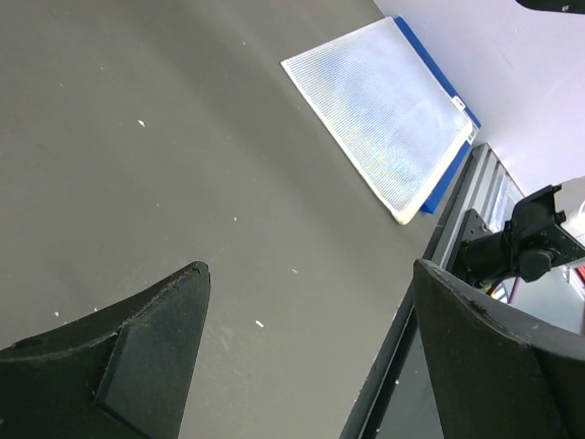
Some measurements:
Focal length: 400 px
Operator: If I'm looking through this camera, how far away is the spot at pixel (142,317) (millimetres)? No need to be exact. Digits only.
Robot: 94
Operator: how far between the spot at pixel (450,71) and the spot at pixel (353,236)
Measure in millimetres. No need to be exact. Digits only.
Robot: 454
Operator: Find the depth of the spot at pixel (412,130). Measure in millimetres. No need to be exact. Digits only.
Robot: 573
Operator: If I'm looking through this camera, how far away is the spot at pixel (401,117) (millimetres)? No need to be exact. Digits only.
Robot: 567
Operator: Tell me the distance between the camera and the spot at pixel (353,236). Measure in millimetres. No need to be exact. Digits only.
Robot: 429
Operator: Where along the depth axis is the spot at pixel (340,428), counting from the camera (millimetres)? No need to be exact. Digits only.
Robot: 338
